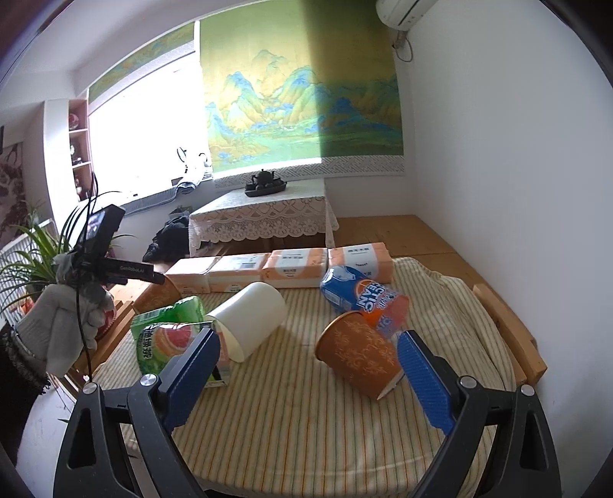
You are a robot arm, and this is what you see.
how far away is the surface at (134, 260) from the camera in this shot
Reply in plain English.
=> Looking through the camera, the surface at (134, 260) is about 203.4 centimeters away.
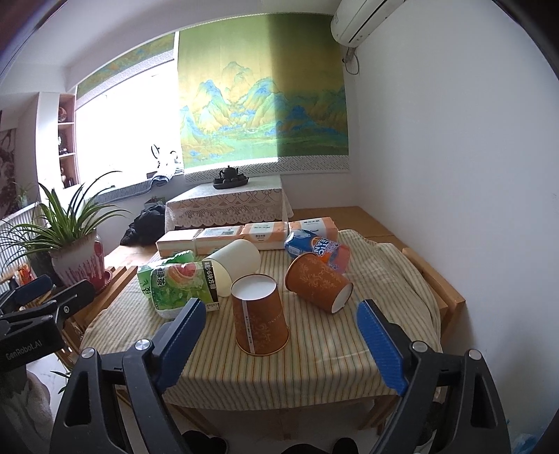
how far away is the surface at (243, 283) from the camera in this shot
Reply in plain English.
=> Looking through the camera, the surface at (243, 283) is about 24.6 centimeters away.
